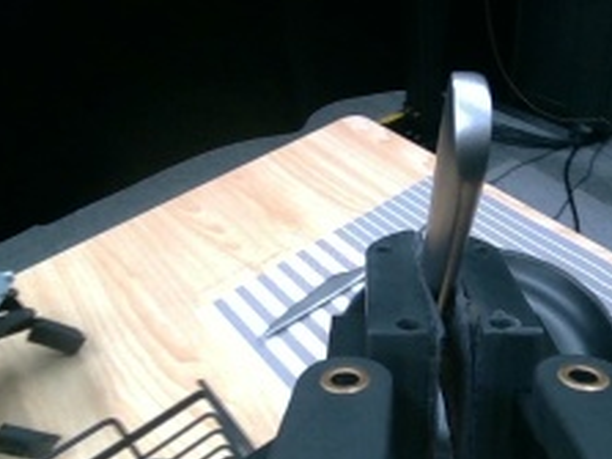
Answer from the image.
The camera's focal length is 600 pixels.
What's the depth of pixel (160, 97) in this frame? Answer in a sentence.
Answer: In camera coordinates, pixel (160, 97) has a depth of 154 cm.
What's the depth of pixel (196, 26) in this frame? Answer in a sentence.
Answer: In camera coordinates, pixel (196, 26) has a depth of 150 cm.
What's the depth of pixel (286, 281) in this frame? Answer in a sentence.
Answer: In camera coordinates, pixel (286, 281) has a depth of 55 cm.
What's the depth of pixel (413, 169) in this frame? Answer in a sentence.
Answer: In camera coordinates, pixel (413, 169) has a depth of 65 cm.
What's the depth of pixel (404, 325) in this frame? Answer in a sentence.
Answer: In camera coordinates, pixel (404, 325) has a depth of 8 cm.
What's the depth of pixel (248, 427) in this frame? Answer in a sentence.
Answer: In camera coordinates, pixel (248, 427) has a depth of 44 cm.
